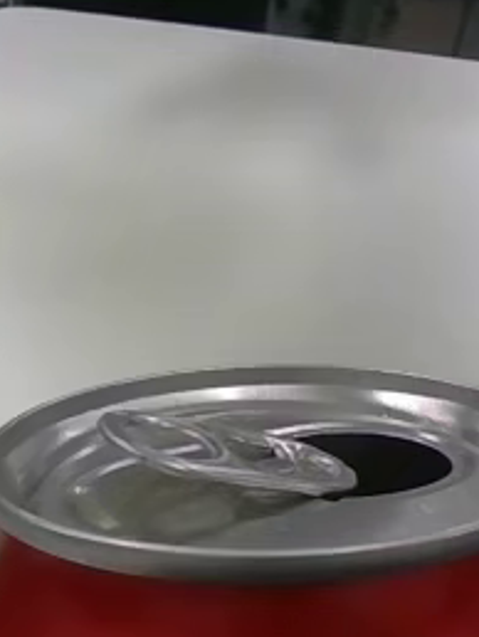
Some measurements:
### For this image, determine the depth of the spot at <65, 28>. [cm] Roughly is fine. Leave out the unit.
93

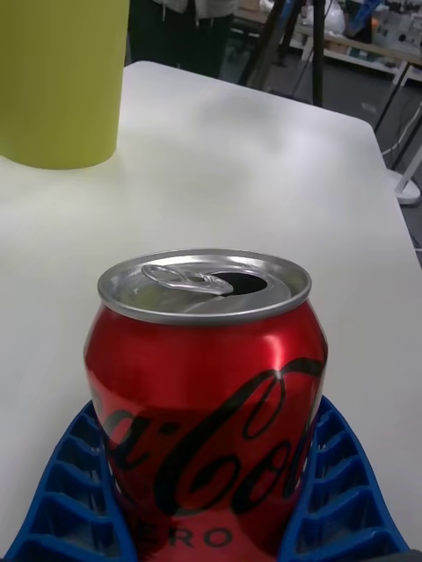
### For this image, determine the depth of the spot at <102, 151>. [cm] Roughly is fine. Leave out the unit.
46

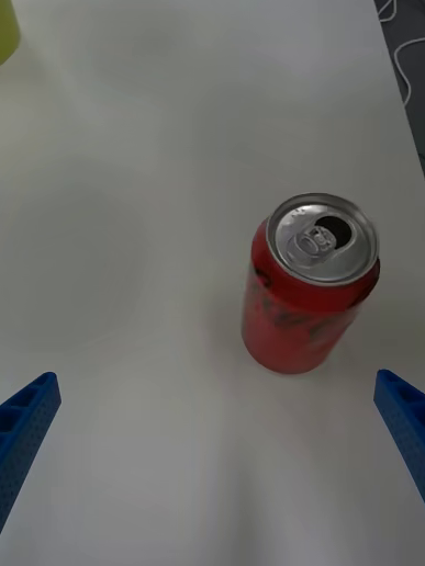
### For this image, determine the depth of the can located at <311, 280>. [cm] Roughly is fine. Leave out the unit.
20

